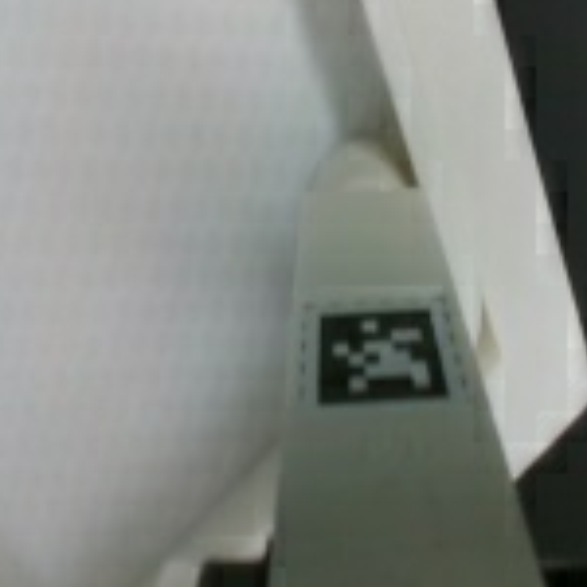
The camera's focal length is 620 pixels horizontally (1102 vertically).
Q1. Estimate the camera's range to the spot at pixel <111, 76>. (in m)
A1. ~0.17 m

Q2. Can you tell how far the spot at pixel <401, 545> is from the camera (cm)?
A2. ~7 cm

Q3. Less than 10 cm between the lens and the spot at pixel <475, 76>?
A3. no

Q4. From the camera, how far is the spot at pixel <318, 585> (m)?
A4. ~0.07 m

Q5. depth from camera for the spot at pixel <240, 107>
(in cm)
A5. ~17 cm

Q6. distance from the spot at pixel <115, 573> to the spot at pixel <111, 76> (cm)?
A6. ~9 cm

